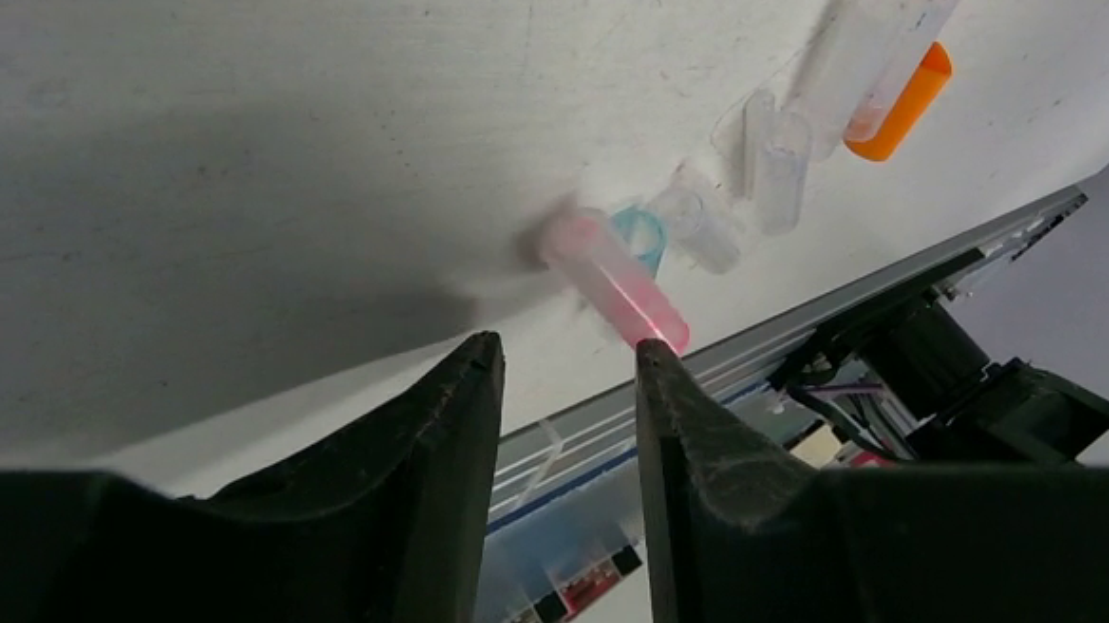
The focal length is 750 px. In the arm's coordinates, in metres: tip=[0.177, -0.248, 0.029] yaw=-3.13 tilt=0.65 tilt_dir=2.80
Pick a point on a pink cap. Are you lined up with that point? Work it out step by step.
Pink cap: at (612, 282)
Spot straight below the gripper: (524, 294)
Gap right in the image ≈ 0.012 m
Gap up in the image ≈ 0.017 m
Image right, in the arm's axes = (cos(yaw), sin(yaw)) = (cos(-3.13), sin(-3.13)) = (-1.000, -0.012)
Image up, in the arm's axes = (-sin(yaw), cos(yaw)) = (0.012, -1.000)
Move = gap right · image right + gap up · image up = 0.012 · (-1.000, -0.012) + 0.017 · (0.012, -1.000) = (-0.012, -0.017) m
New position = tip + move = (0.177, -0.248) + (-0.012, -0.017) = (0.165, -0.265) m
Distance to move = √((-0.012)² + (-0.017)²) = 0.021 m
Lined up (within 0.02 m)? 0.021 ≥ 0.02, so no
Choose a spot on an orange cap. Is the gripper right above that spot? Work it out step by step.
Orange cap: at (902, 107)
Spot straight below the gripper: (524, 294)
Gap right in the image ≈ 0.097 m
Gap up in the image ≈ 0.004 m
Image right, in the arm's axes = (cos(yaw), sin(yaw)) = (cos(-3.13), sin(-3.13)) = (-1.000, -0.012)
Image up, in the arm's axes = (-sin(yaw), cos(yaw)) = (0.012, -1.000)
Move = gap right · image right + gap up · image up = 0.097 · (-1.000, -0.012) + 0.004 · (0.012, -1.000) = (-0.097, -0.005) m
New position = tip + move = (0.177, -0.248) + (-0.097, -0.005) = (0.080, -0.253) m
Distance to move = √((-0.097)² + (-0.005)²) = 0.097 m
Lined up (within 0.02 m)? 0.097 ≥ 0.02, so no
